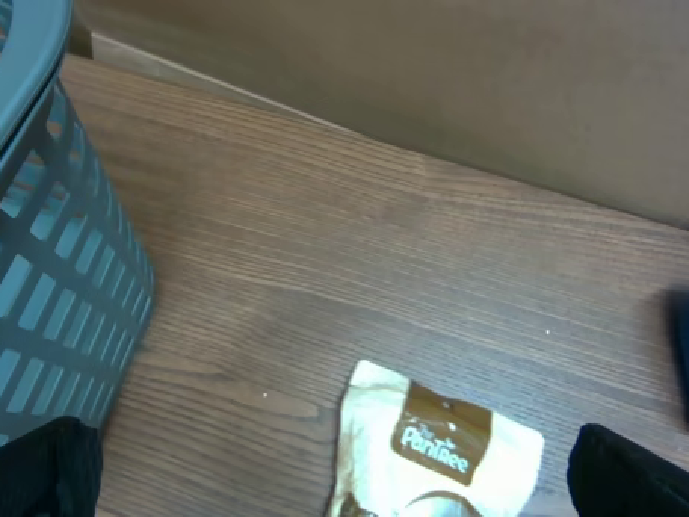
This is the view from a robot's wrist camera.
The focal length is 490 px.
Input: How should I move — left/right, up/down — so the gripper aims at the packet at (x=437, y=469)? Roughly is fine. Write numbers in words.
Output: Eight centimetres right, twenty-one centimetres down.
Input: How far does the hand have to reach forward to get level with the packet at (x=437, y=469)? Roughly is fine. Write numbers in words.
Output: Nineteen centimetres.
